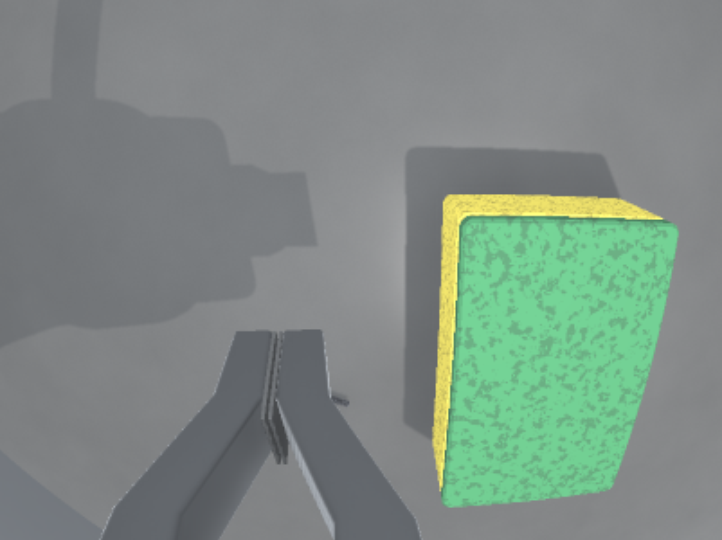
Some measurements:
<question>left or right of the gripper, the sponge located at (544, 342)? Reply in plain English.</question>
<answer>For alignment with the sponge located at (544, 342), the direction of travel is right.</answer>
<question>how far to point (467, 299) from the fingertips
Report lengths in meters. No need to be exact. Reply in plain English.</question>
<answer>The gap from the gripper tips to point (467, 299) is around 0.05 m.</answer>
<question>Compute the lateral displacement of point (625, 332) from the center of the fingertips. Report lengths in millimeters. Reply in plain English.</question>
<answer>Compared with the fingertips, point (625, 332) sits off to the side by 103 mm to the right.</answer>
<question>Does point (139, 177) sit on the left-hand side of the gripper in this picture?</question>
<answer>Yes</answer>
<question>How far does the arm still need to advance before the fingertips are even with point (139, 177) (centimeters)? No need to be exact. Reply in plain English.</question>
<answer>Looking down the gripper's axis, the fingertips are behind point (139, 177) by 7 cm.</answer>
